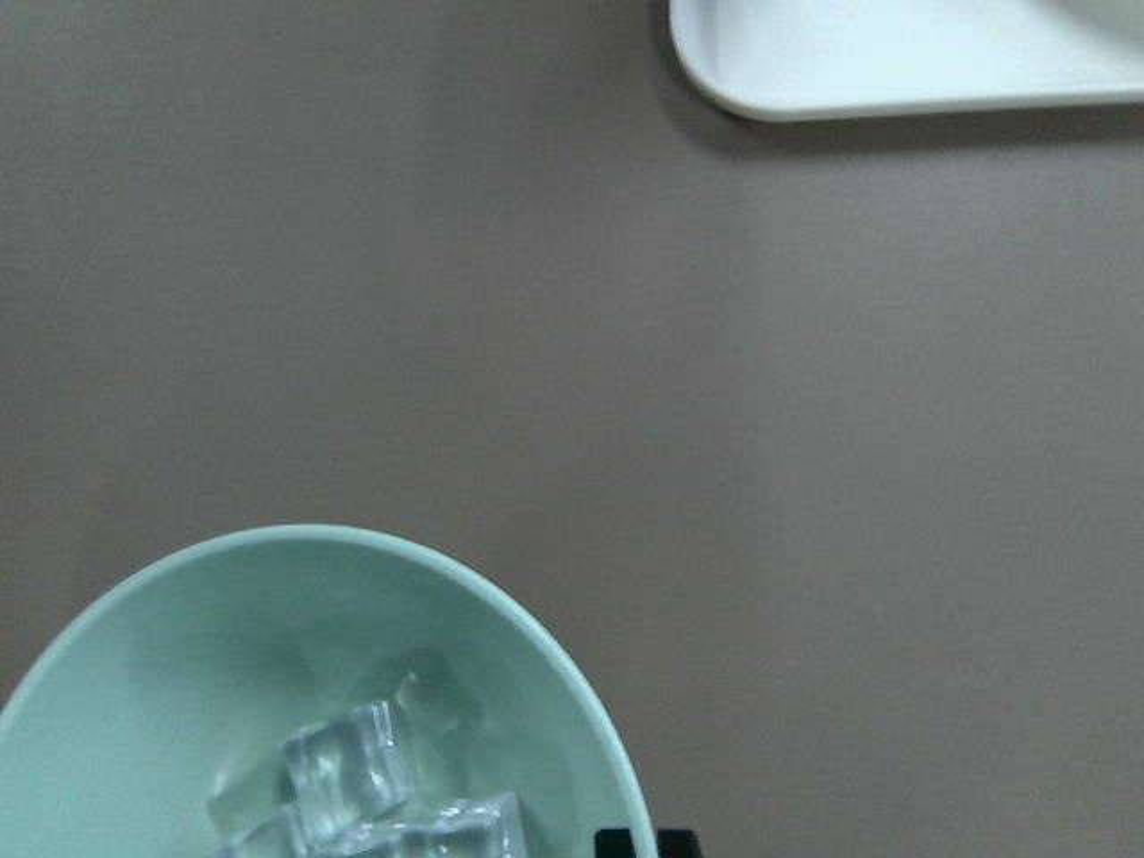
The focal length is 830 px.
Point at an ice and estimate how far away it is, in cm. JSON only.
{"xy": [344, 760], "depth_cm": 19.3}
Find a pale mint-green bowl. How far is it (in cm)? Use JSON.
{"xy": [243, 635], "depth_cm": 18.3}
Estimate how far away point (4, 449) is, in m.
0.259
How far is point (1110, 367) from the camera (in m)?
0.229
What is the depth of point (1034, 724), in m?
0.215
